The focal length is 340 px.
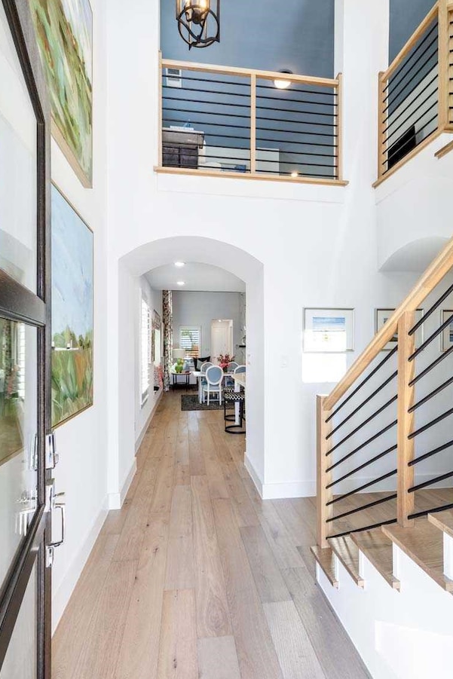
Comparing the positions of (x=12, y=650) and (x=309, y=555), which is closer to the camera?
(x=12, y=650)

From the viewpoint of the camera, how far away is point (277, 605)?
1802 mm

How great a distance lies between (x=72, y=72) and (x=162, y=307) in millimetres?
7893

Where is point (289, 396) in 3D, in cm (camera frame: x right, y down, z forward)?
(58, 54, 317)

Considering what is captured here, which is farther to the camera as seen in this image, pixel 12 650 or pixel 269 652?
pixel 269 652

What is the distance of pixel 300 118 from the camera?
5433 mm

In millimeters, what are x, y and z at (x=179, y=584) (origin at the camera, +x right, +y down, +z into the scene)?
(-274, 1436, 1965)

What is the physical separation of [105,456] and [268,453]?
144 cm

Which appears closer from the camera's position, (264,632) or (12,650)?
(12,650)

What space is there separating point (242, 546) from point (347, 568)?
3.09 ft

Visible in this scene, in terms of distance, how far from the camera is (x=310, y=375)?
320 centimetres

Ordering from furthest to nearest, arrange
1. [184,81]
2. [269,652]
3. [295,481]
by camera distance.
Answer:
[184,81]
[295,481]
[269,652]

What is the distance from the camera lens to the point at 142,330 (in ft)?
17.9

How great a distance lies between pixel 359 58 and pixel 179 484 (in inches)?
175

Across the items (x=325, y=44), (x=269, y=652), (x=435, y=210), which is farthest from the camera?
(x=325, y=44)

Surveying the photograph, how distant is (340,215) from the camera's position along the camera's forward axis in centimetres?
327

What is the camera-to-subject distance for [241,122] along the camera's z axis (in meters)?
5.55

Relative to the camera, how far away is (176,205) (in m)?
3.05

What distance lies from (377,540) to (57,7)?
3006 millimetres

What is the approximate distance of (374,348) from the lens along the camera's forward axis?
1.62 m

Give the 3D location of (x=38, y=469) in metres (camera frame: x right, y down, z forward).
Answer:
(-0.57, 0.39, 1.02)

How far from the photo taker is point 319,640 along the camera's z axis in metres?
1.59

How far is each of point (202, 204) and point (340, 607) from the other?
3.02m
